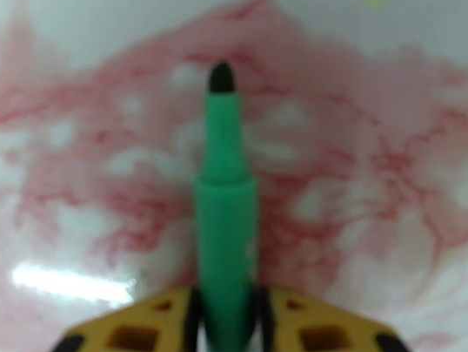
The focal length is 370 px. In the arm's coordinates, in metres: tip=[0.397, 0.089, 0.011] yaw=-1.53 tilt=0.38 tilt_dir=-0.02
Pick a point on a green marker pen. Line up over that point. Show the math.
Green marker pen: pixel (224, 223)
Spot straight below the gripper: (241, 306)
Gap right in the image ≈ -0.004 m
Gap up in the image ≈ 0.029 m
Image right, in the arm's axes = (cos(yaw), sin(yaw)) = (cos(-1.53), sin(-1.53)) = (0.041, -0.999)
Image up, in the arm's axes = (-sin(yaw), cos(yaw)) = (0.999, 0.041)
Move = gap right × image right + gap up × image up = -0.004 × (0.041, -0.999) + 0.029 × (0.999, 0.041) = (0.029, 0.005) m
Goal = tip + move = (0.397, 0.089) + (0.029, 0.005) = (0.426, 0.094) m
Distance to move = √(0.029² + 0.005²) = 0.029 m
Lined up to begin with (within 0.02 m)? 0.029 ≥ 0.02, so no
